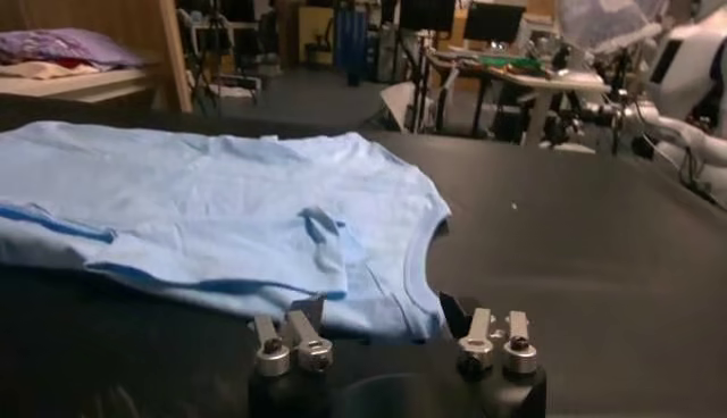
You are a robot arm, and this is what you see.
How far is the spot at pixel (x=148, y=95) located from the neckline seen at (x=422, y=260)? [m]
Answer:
About 1.263 m, straight-line.
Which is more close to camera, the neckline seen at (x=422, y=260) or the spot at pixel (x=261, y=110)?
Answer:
The neckline seen at (x=422, y=260) sits closer.
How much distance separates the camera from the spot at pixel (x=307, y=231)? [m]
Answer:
It's roughly 0.311 m from the lens.
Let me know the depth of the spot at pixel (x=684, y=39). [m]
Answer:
About 1.424 m.
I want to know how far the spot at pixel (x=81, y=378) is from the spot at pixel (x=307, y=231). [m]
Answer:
Just about 0.171 m.
